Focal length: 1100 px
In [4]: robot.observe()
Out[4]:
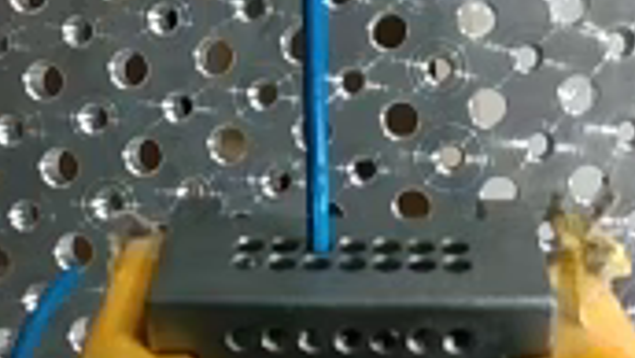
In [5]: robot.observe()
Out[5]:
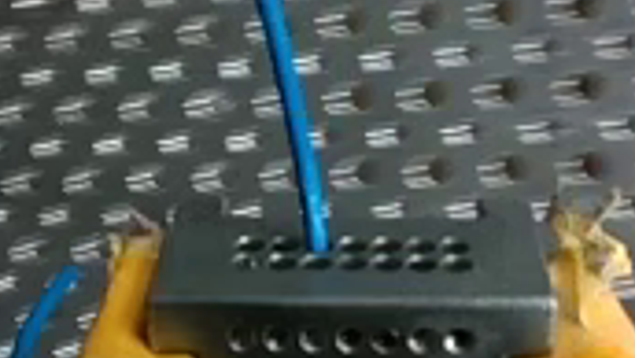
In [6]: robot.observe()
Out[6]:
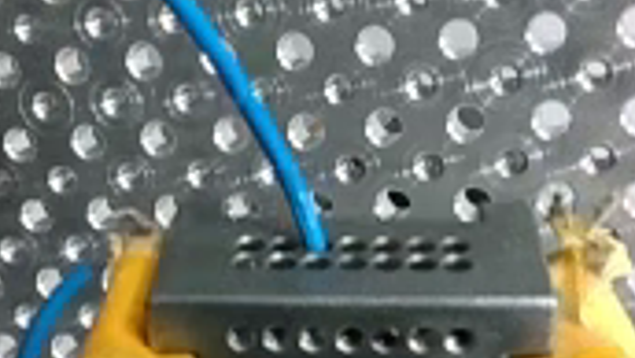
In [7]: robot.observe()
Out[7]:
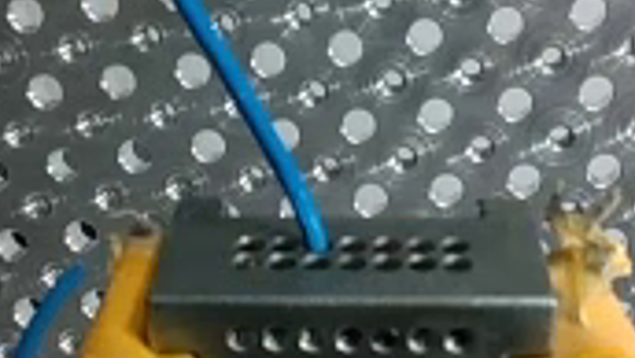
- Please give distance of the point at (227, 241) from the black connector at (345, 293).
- Looks like 17mm.
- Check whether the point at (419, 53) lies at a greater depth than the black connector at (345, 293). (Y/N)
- Y
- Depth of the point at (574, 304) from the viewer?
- Its depth is about 122mm.
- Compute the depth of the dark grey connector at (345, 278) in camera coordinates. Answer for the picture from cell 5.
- It's 120mm away.
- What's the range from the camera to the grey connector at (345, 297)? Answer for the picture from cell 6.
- Roughly 118mm.
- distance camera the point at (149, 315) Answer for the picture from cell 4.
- Estimated at 118mm.
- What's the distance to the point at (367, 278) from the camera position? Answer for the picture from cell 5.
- 119mm from the camera.
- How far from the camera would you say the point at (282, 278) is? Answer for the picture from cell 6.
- Approximately 121mm.
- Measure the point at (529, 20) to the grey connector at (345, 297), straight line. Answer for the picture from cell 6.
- roughly 147mm
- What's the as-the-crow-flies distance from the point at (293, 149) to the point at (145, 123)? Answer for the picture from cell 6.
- About 40mm apart.
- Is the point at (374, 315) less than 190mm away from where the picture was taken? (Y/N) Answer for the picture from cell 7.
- Y
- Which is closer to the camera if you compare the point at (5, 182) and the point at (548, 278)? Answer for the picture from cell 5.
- Pretty sure it's the point at (548, 278).
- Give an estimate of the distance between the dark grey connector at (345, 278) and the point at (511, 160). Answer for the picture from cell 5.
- approx 170mm
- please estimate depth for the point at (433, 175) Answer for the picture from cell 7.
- 287mm.
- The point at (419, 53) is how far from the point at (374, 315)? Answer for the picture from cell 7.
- Just about 169mm.
